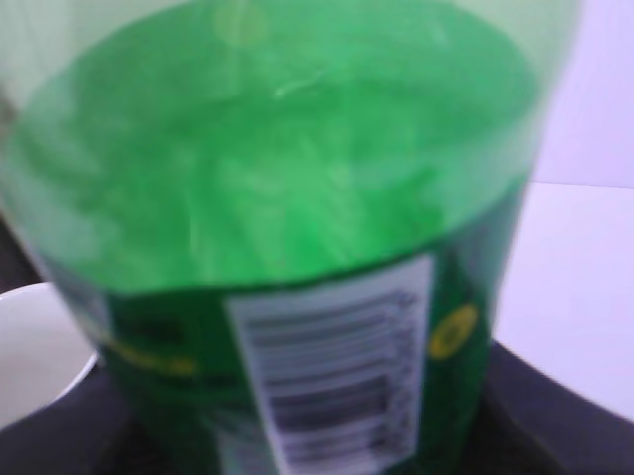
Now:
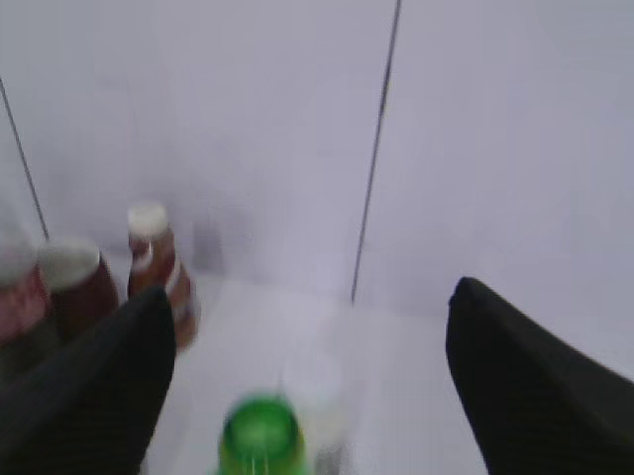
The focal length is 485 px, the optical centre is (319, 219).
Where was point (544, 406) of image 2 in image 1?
on the gripper
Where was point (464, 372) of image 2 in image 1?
on the gripper
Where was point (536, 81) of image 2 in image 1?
out of view
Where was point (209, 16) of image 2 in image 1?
out of view
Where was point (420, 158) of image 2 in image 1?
out of view
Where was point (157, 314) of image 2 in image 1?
on the gripper
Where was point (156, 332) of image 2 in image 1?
on the gripper
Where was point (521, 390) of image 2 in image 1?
on the gripper
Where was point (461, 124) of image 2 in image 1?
out of view
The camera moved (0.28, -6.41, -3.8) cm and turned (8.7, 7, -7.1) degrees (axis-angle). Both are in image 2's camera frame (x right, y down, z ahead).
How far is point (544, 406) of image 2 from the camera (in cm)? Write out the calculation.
Match in image 1: it moves with the camera, so can't triangulate
Depth by eye: about 7.7 cm
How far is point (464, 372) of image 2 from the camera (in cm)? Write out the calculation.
Match in image 1: it moves with the camera, so can't triangulate
Depth by eye: about 11.2 cm
